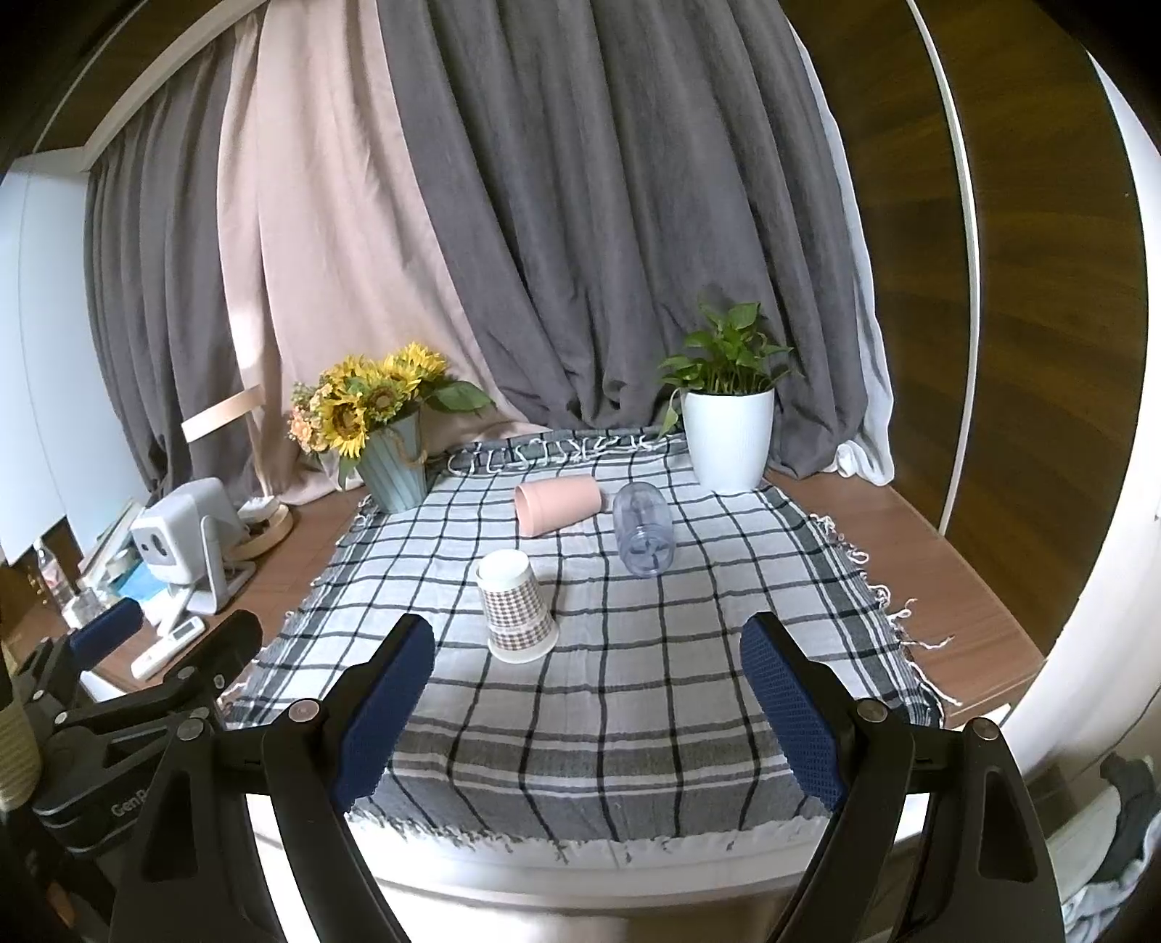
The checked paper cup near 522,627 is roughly 56 mm across.
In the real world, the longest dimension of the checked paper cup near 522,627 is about 110 mm.
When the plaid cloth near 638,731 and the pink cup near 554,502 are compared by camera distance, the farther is the pink cup.
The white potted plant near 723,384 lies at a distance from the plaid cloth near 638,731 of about 479 mm.
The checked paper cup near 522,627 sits 395 mm from the camera.
